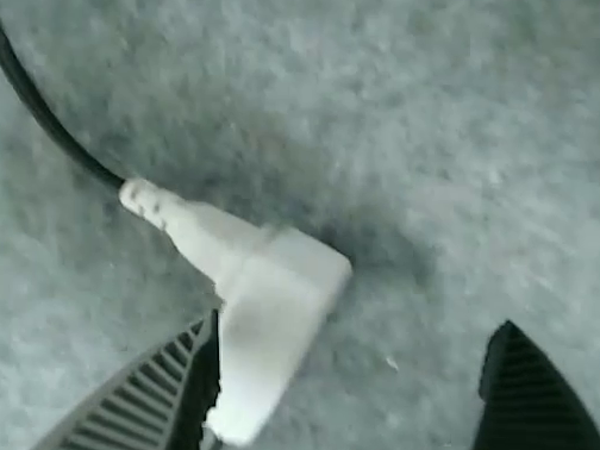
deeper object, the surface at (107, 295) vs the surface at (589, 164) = the surface at (107, 295)
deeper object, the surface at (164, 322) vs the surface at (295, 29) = the surface at (164, 322)
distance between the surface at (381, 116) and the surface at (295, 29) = 31 mm
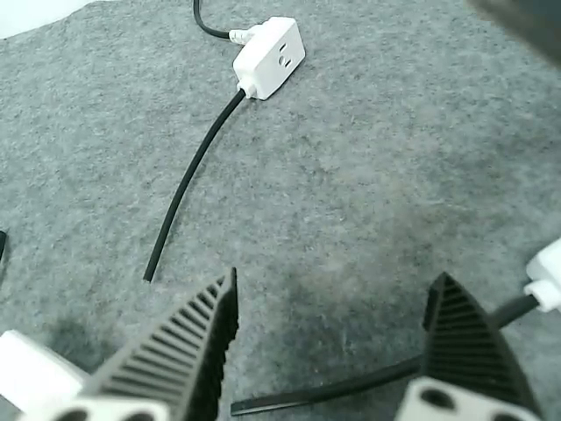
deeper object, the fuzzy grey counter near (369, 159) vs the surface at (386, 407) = the fuzzy grey counter near (369, 159)
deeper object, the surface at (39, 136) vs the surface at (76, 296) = the surface at (39, 136)
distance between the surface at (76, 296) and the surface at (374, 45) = 246 mm
